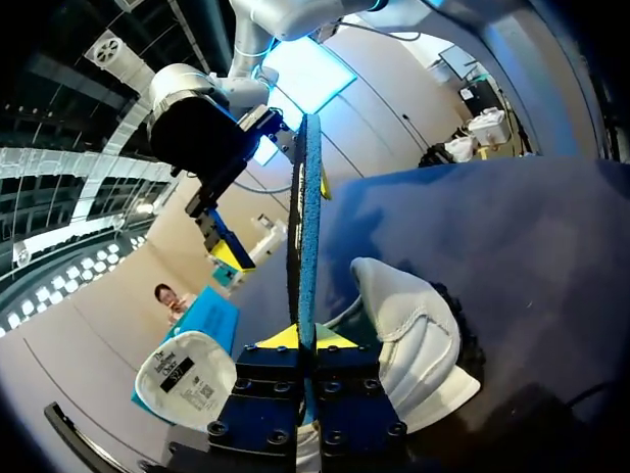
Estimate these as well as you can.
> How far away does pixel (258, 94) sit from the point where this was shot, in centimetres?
Depth: 30.2 cm.
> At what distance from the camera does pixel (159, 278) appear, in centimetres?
The camera is 208.3 cm from pixel (159, 278).
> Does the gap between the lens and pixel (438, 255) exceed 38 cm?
No
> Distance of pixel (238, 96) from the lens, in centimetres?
It's about 27.7 cm away.
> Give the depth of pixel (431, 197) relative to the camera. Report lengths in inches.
Looks like 13.0 in.
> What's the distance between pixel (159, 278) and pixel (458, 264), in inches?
~110.5 in
